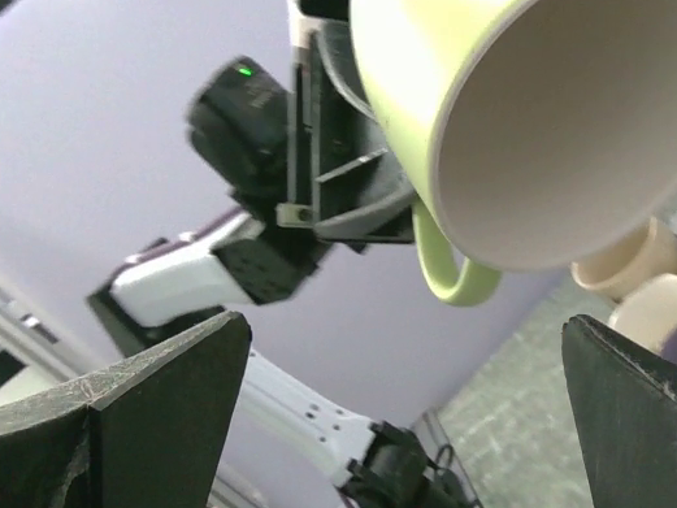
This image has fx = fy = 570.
How distant is the spot at [144, 290] from the spot at [138, 359]? [millimetres] Digits only.
431
The spot at [65, 172] — depth? [millimetres] Digits only.
917
Give an estimate of the distance between the spot at [298, 473] and the spot at [498, 150]. [millimetres] Digits only.
846
Looking at this photo, is the spot at [608, 391] farther from the camera than the spot at [144, 290]? True or false?
False
Which one's nearer, the spot at [138, 359] or the spot at [298, 473]?
spot at [138, 359]
Based on this photo, what's the distance between the spot at [608, 391] and the spot at [65, 172]? [millimetres] Digits only.
944
